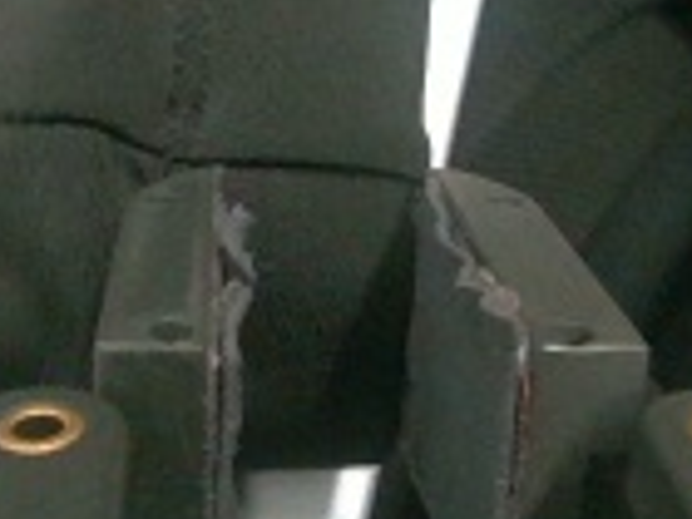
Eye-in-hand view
Operator: Tell me how far into the scene point x=91, y=496 sits, measured from the camera.
Robot: around 64 mm
Operator: What's the z-distance of point x=659, y=323 from the camera?
Robot: around 197 mm
Operator: With point x=546, y=496 as zero, what's the depth of point x=447, y=2?
Robot: around 93 mm
Operator: How far is point x=565, y=373 from me, looking through this camera?
Robot: around 77 mm
Operator: Tell me the distance from the viewpoint to point x=506, y=264.
Robot: around 89 mm
Operator: Distance of point x=234, y=155 from the lens?
Robot: around 120 mm
